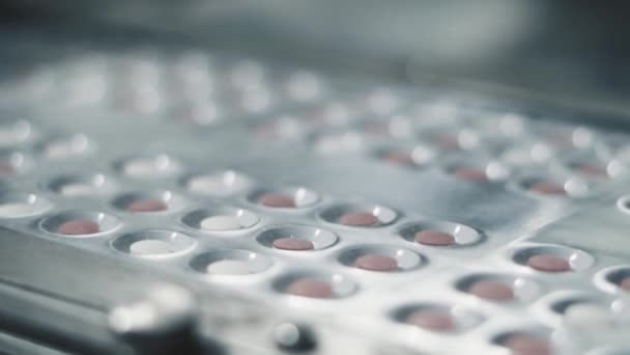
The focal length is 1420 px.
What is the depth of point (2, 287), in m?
0.192
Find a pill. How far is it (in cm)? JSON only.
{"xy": [491, 291], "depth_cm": 18.9}
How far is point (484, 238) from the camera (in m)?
0.211
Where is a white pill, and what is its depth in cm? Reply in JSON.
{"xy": [588, 316], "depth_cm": 18.1}
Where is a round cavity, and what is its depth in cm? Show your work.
Location: (437, 318)
Edge pixels: (392, 313), (482, 321)
Apparent size = sqrt((482 - 392)**2 + (321 - 313)**2) = 90 px
Actual size ~ 1.2 cm
Distance = focal length * actual size / apparent size = 1420 * 1.2 / 90 = 18.9 cm
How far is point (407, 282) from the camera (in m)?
0.192
